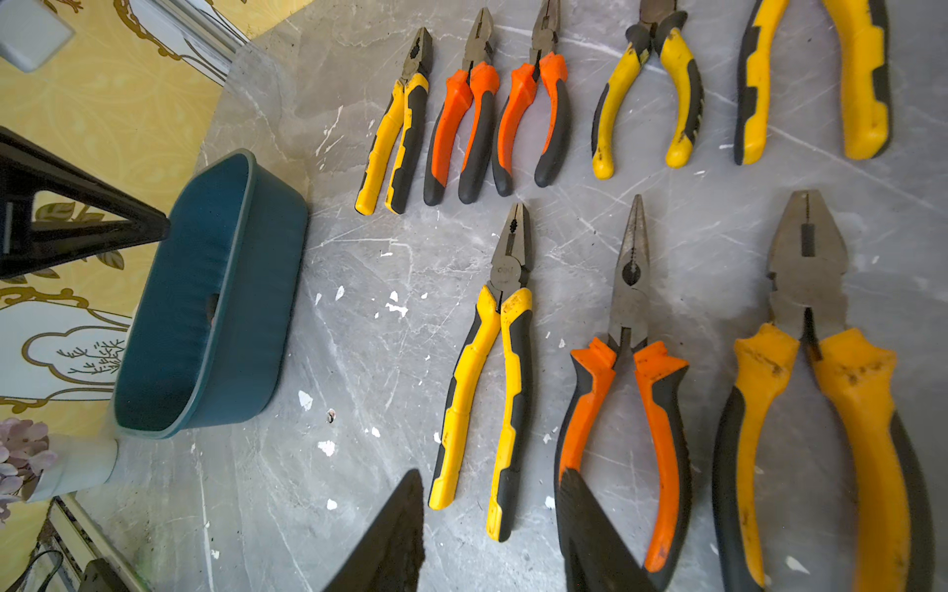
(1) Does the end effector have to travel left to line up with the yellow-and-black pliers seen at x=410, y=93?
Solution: yes
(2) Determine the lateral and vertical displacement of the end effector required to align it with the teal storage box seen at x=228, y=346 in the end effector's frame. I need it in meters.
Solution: Go 0.204 m left and 0.062 m down.
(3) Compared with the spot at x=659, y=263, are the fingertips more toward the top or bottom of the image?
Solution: The fingertips are closer to the bottom edge than the spot at x=659, y=263.
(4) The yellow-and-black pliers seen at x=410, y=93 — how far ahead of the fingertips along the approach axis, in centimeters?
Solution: Roughly 27.9 cm.
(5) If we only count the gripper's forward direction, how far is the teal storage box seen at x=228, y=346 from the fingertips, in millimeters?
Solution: Approximately 155 mm.
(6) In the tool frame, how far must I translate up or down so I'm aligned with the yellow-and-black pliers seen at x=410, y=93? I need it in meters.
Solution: Move the gripper 0.108 m up.
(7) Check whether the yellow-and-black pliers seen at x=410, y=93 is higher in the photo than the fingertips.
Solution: Yes.
